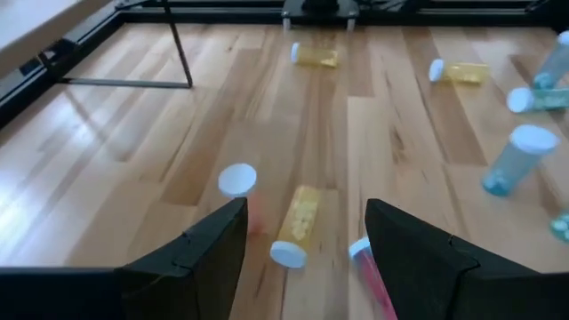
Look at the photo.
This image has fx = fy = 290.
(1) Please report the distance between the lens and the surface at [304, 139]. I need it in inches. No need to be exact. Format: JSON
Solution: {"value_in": 12}
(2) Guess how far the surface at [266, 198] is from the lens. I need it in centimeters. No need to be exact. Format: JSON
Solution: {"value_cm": 26}
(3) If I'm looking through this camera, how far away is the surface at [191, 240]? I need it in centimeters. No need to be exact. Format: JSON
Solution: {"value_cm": 7}
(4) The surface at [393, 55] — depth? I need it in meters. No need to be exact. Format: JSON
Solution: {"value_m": 0.41}
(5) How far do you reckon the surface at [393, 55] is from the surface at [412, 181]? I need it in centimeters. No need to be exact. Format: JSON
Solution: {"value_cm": 23}
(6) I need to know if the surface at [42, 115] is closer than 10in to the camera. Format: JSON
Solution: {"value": false}
